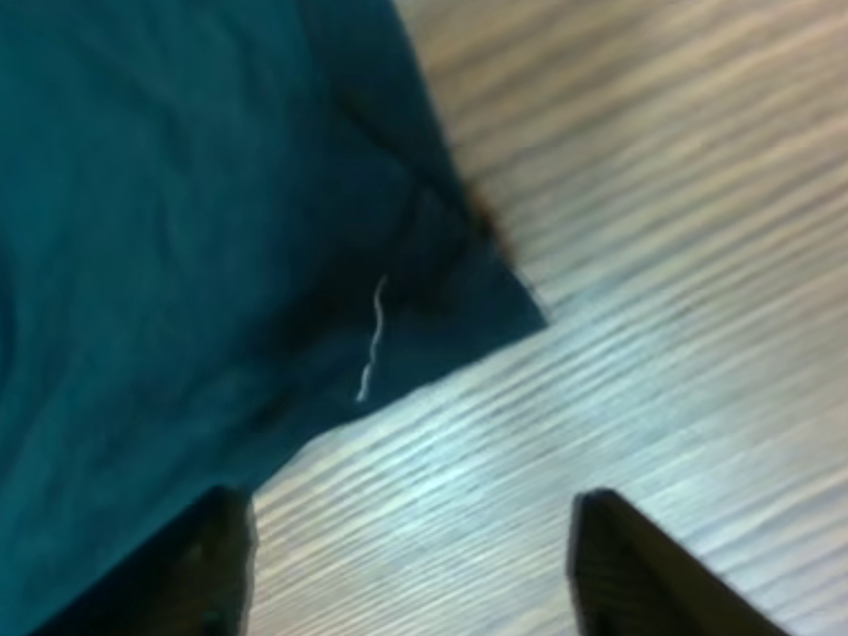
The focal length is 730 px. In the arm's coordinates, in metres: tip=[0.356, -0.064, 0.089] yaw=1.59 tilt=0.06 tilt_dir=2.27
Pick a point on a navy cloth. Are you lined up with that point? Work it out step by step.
Navy cloth: at (81, 184)
Spot straight below the gripper: (392, 260)
Offset right in the image ≈ -0.075 m
Offset up in the image ≈ 0.019 m
Image right, in the arm's axes = (cos(yaw), sin(yaw)) = (cos(1.59), sin(1.59)) = (-0.019, 1.000)
Image up, in the arm's axes = (-sin(yaw), cos(yaw)) = (-1.000, -0.019)
Move = offset right × image right + offset up × image up = -0.075 × (-0.019, 1.000) + 0.019 × (-1.000, -0.019) = (-0.018, -0.075) m
Target = tip + move = (0.356, -0.064) + (-0.018, -0.075) = (0.338, -0.139) m
Distance to move = √((-0.018)² + (-0.075)²) = 0.077 m
Lined up (within 0.02 m)? 0.077 ≥ 0.02, so no
